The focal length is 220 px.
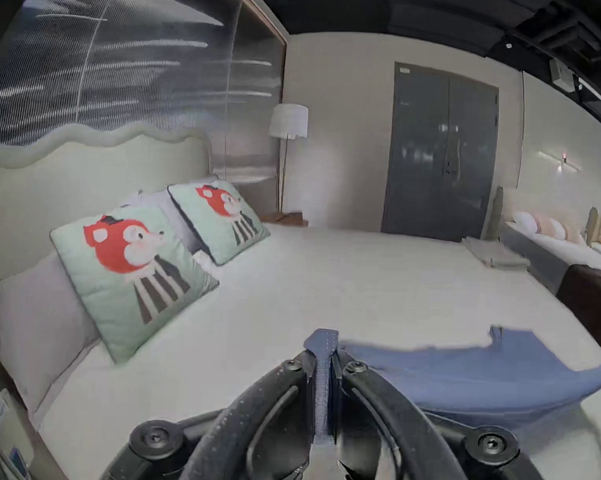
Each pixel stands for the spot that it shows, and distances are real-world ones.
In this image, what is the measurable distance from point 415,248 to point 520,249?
1.870 m

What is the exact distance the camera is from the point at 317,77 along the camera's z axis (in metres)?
2.366

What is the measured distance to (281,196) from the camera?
2.801 metres

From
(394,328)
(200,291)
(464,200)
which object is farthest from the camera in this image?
(464,200)

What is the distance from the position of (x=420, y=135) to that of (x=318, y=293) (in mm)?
2556

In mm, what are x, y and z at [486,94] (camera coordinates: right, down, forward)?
(2272, -1967, 1793)

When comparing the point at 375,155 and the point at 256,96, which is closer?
the point at 256,96

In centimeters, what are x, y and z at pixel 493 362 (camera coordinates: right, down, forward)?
(44.9, 28.5, 33.6)

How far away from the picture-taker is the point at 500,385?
10.74 inches

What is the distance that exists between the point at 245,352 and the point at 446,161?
2.919 m

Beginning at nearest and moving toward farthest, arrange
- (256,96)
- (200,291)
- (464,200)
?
1. (200,291)
2. (256,96)
3. (464,200)

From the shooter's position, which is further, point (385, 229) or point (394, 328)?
point (385, 229)

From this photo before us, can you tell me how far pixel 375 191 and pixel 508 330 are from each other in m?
2.413

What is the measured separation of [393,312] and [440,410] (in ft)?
1.049

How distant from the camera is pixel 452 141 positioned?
7.119ft

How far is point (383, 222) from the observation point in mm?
2743

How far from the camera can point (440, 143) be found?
7.297 ft

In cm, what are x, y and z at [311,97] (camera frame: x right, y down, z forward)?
(8.4, -179.9, 246.8)

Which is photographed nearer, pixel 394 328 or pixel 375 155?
pixel 394 328

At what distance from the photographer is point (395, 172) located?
2.504 m

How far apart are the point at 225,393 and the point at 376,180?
2702 mm

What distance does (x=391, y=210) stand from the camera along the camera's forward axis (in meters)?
2.664

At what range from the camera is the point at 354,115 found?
7.923ft
